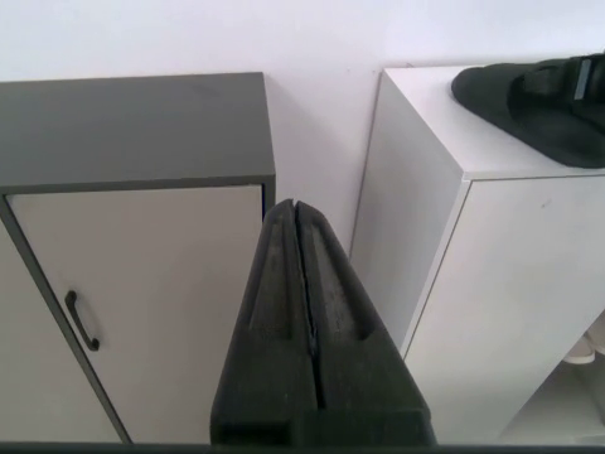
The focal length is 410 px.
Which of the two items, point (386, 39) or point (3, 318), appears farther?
point (386, 39)

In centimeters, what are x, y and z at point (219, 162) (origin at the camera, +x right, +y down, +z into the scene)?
(-7.9, -6.1, 39.0)

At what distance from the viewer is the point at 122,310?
466mm

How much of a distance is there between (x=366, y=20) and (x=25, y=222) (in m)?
0.49

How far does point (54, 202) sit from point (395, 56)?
0.49m

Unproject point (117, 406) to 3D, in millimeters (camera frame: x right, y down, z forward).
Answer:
(-284, 276, 607)

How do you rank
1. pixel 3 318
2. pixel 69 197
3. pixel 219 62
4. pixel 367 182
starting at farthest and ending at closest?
pixel 367 182 > pixel 219 62 > pixel 3 318 > pixel 69 197

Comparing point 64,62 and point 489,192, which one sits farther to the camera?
point 64,62

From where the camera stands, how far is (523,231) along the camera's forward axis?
1.520 feet

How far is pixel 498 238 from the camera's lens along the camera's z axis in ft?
1.53

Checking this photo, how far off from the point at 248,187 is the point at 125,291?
19.7 centimetres

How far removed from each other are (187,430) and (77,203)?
478mm

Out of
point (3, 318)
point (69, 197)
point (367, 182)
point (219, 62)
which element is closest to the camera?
point (69, 197)

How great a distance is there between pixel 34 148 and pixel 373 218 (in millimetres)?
486

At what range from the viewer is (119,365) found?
53.5 cm

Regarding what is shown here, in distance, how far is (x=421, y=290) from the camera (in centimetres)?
51.2

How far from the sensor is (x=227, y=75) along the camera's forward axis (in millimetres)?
588

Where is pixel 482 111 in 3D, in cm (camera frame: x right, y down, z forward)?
(20.0, -13.0, 49.2)

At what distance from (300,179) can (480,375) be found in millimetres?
421

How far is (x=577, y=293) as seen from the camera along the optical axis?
55.4 centimetres

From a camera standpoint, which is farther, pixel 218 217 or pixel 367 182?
pixel 367 182

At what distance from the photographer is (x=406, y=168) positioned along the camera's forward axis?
541 millimetres

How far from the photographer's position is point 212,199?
380 mm
